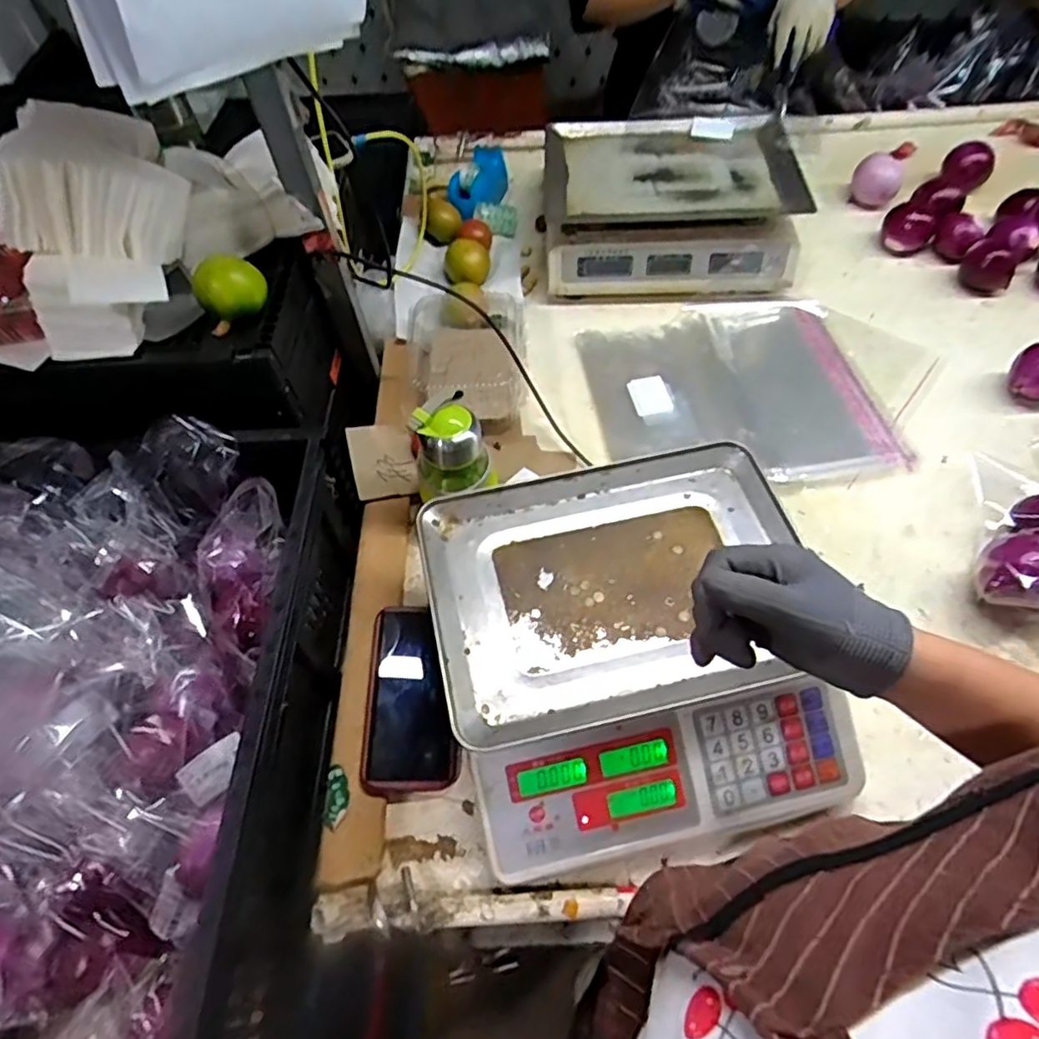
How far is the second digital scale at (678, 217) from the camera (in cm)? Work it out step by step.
Opposite edges: (544, 214), (815, 204)
Actual size ≈ 40.3 cm
Size in the image = √((815 − 544)² + (214 − 204)²) = 271 px
Focal length ≈ 650 px
Depth = focal length × actual size ÷ size in the image = 650 × 40.3 ÷ 271 = 96.7 cm
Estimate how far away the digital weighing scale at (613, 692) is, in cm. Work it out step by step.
Opposite edges: (599, 466), (678, 854)
Actual size ≈ 34.8 cm
Size in the image = √((678 − 599)² + (854 − 466)²) = 396 px
Depth = focal length × actual size ÷ size in the image = 650 × 34.8 ÷ 396 = 57.1 cm
